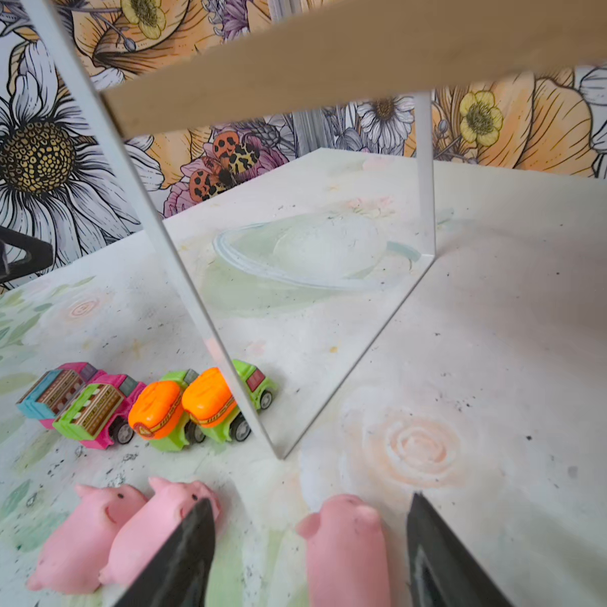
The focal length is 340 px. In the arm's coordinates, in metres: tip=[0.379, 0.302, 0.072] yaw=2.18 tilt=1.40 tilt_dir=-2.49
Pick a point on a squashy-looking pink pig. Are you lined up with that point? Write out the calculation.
Squashy-looking pink pig: pixel (142, 536)
Spot straight below the gripper: (334, 573)
Gap right in the image ≈ -0.082 m
Gap up in the image ≈ 0.019 m
Image right, in the arm's axes = (cos(yaw), sin(yaw)) = (cos(2.18), sin(2.18)) = (-0.572, 0.820)
Image up, in the arm's axes = (-sin(yaw), cos(yaw)) = (-0.820, -0.572)
Move = gap right × image right + gap up × image up = -0.082 × (-0.572, 0.820) + 0.019 × (-0.820, -0.572) = (0.031, -0.078) m
Target = tip + move = (0.379, 0.302) + (0.031, -0.078) = (0.410, 0.224) m
Distance to move = √(0.031² + (-0.078)²) = 0.084 m
Lined up (within 0.02 m)? 0.084 ≥ 0.02, so no
